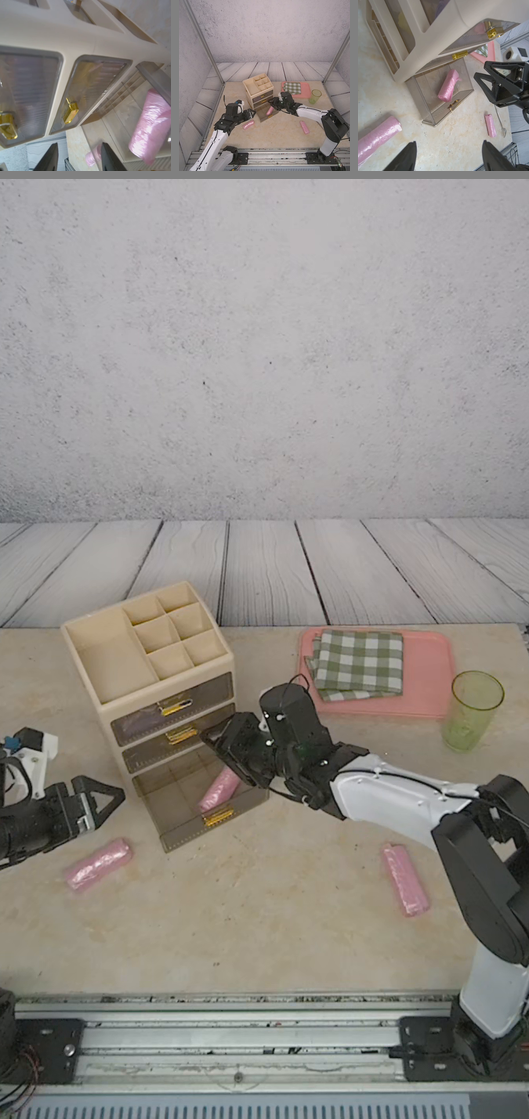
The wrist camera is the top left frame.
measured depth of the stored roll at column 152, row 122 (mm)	125
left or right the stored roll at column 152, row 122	right
